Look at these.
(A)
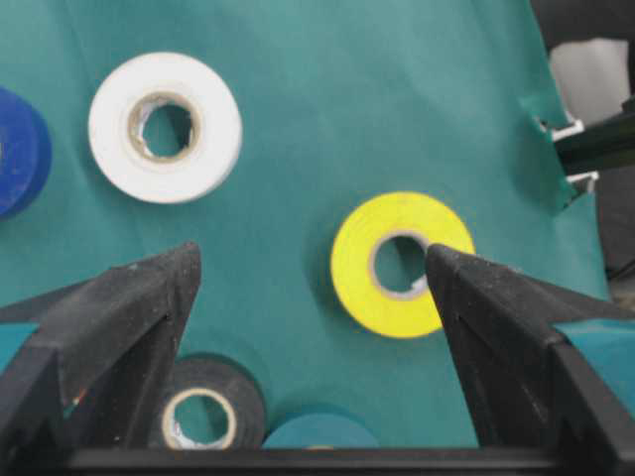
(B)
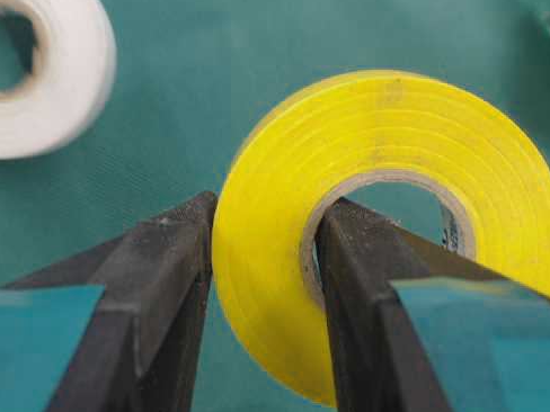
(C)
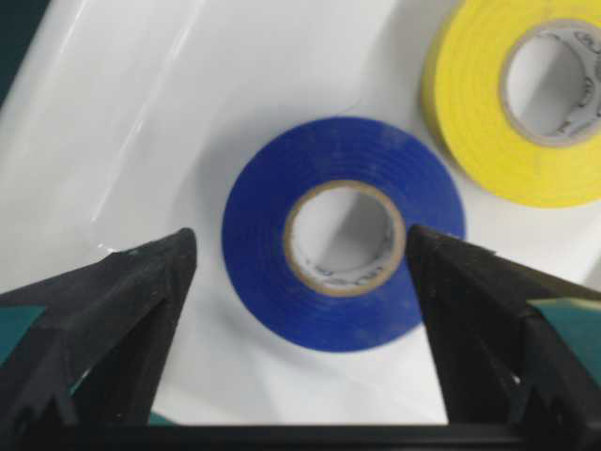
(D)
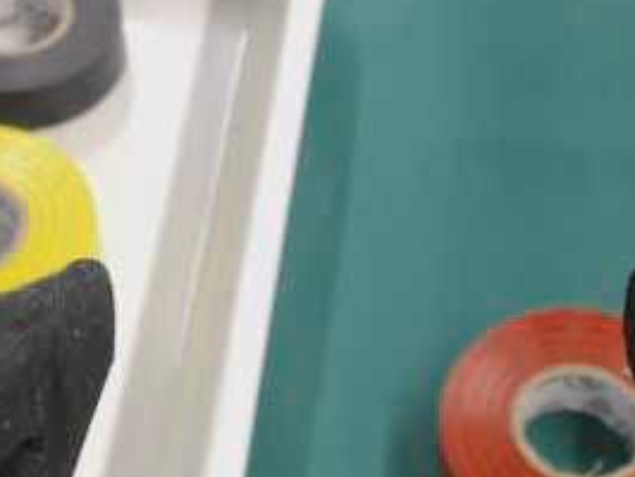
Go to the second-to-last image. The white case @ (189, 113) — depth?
It's about 197 millimetres away.

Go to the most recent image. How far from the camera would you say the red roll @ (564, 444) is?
406 millimetres from the camera.

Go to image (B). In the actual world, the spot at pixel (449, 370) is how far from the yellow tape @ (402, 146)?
Roughly 63 millimetres in a straight line.

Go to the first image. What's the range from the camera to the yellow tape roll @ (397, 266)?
Close to 343 millimetres.

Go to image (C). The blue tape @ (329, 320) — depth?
I'd say 188 millimetres.

